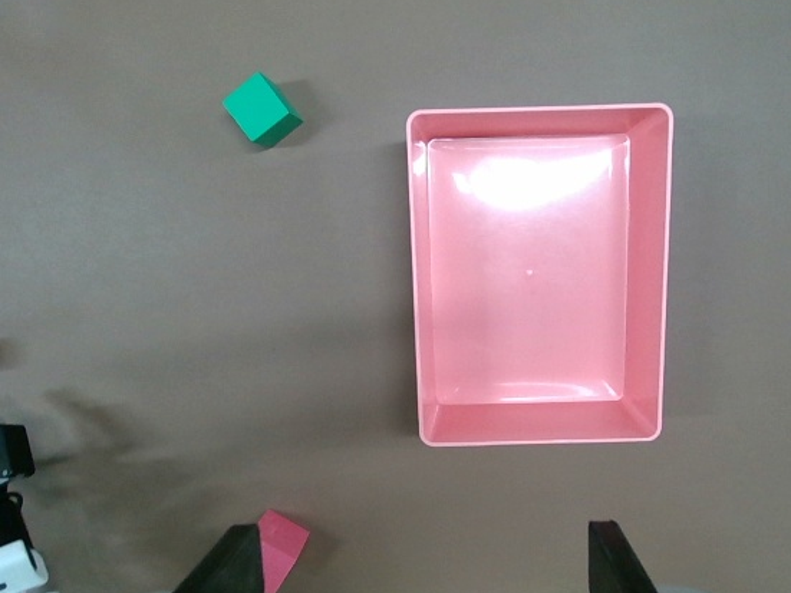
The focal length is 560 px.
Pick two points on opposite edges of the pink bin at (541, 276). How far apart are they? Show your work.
Physical span ≈ 32.3 cm
Opposite edges: (539, 108), (548, 443)
Apparent span = √((548 - 539)² + (443 - 108)²) = 335 px
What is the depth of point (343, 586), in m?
0.70
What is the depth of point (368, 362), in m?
0.65
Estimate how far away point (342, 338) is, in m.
0.64
